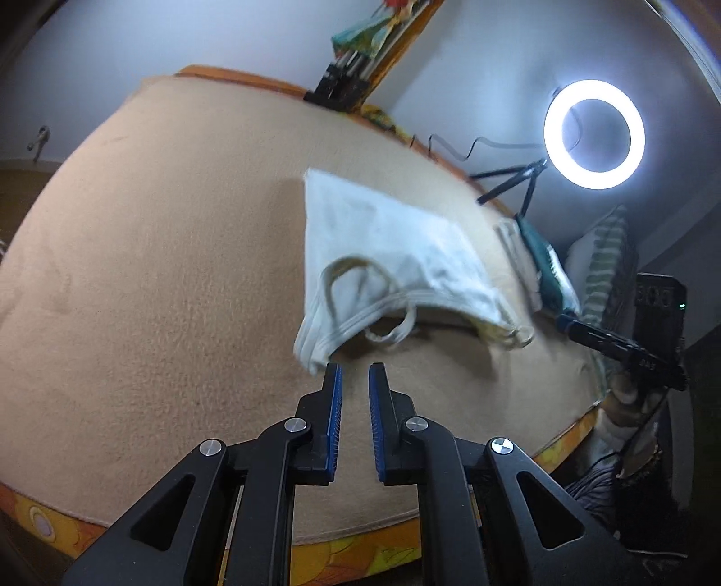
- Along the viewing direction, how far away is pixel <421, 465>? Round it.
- ~6 cm
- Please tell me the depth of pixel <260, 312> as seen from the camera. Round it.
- ~17 cm
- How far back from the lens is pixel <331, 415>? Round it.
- ~8 cm
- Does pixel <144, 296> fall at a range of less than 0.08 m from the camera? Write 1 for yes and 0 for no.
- 0
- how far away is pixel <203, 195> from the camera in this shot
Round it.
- ~19 cm
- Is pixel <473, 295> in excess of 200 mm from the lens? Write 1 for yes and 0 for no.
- 1
